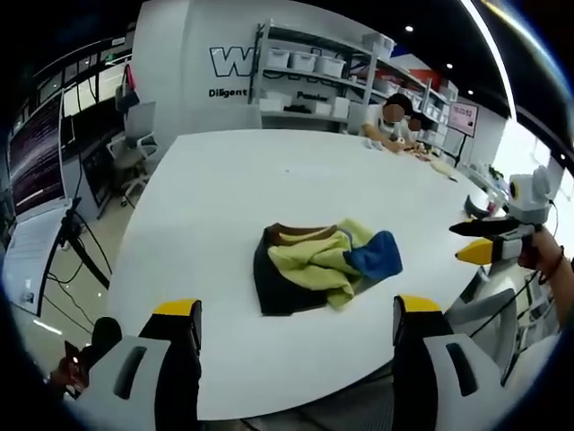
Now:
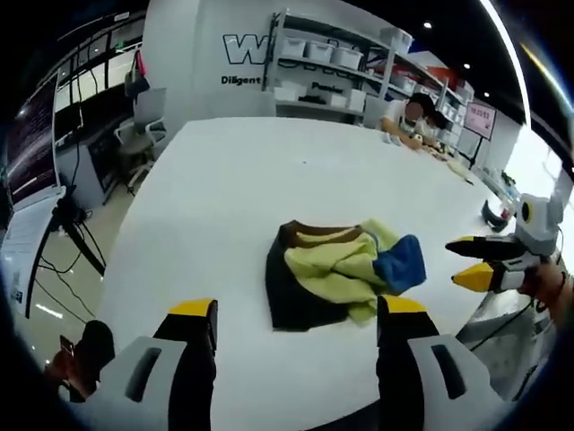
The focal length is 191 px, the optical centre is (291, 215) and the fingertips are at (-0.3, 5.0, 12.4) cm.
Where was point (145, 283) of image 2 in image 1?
[146, 284]
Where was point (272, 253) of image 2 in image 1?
[258, 251]
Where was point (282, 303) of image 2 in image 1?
[268, 292]
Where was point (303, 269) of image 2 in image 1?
[285, 263]
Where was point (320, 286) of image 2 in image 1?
[300, 277]
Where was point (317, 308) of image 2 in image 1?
[299, 295]
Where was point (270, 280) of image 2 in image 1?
[257, 274]
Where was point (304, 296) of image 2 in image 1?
[287, 286]
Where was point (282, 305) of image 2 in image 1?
[269, 294]
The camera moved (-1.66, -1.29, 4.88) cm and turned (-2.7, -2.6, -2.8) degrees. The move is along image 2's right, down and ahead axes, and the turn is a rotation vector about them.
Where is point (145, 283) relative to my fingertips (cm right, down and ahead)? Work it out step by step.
In image 1: (146, 284)
Lens distortion: too large to triangulate
Estimated depth ≈ 21.9 cm
Right of the camera ≈ -22.7 cm
Down from the camera ≈ 10.6 cm
From the fingertips = (right, down, depth) - fingertips = (-22.7, 10.6, 21.9) - (-0.3, 5.0, 12.4) = (-22.4, 5.6, 9.5) cm
Would closing now pinch that exact spot? no
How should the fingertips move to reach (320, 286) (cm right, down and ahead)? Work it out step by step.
In image 1: (300, 277)
Lens distortion: too large to triangulate
Estimated depth ≈ 25.0 cm
Right of the camera ≈ 4.1 cm
Down from the camera ≈ 9.9 cm
From the fingertips = (right, down, depth) - fingertips = (4.1, 9.9, 25.0) - (-0.3, 5.0, 12.4) = (4.4, 4.9, 12.6) cm
Would closing now pinch that exact spot? no
